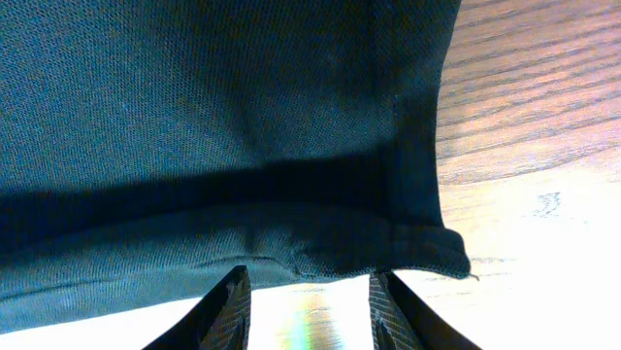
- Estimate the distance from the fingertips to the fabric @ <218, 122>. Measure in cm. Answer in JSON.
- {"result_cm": 6.2}
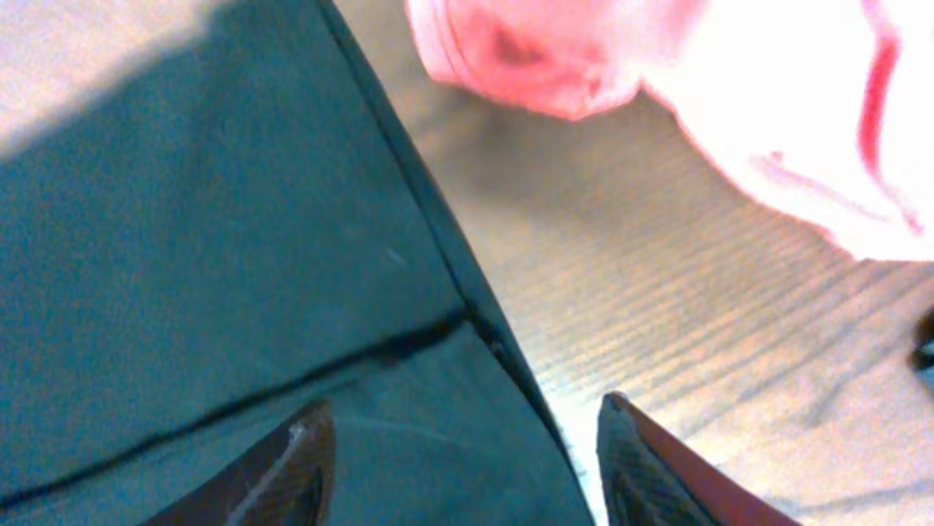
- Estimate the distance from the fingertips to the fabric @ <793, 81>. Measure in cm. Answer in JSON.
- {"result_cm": 18.5}
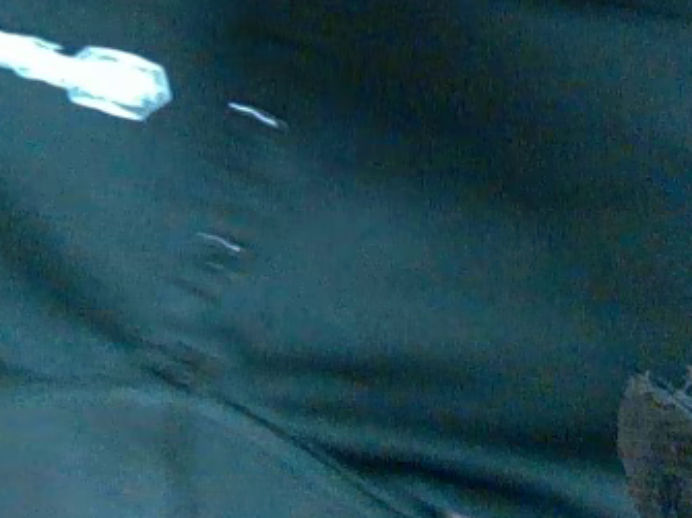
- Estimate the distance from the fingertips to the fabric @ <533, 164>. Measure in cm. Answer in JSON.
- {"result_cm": 17.8}
